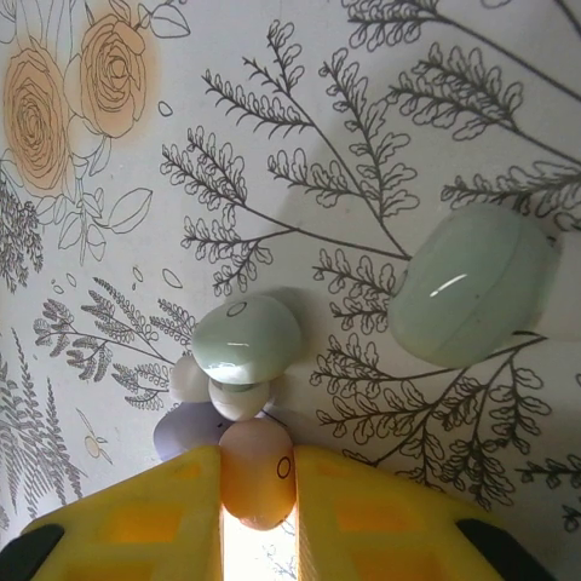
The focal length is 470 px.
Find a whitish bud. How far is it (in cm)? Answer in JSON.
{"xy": [240, 397], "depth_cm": 8.8}
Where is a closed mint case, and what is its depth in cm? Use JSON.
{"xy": [473, 285], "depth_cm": 5.3}
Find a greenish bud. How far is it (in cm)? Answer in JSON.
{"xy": [247, 339], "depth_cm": 8.1}
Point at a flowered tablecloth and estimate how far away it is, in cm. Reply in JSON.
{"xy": [494, 505], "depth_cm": 7.1}
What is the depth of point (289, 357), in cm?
8.3
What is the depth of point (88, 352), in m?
0.145
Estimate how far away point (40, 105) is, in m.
0.131
